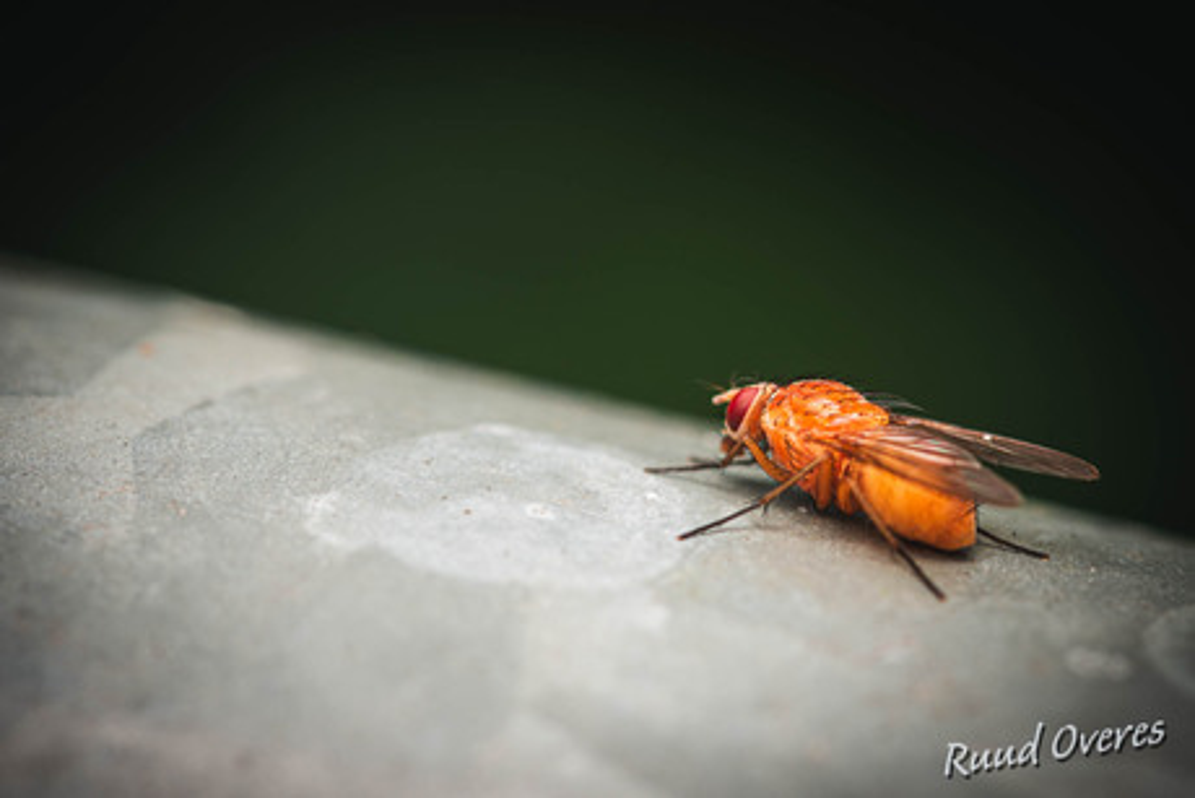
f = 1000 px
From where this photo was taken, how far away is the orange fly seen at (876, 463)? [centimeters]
Approximately 2.4cm.

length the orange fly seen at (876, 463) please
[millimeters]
Approximately 11mm.

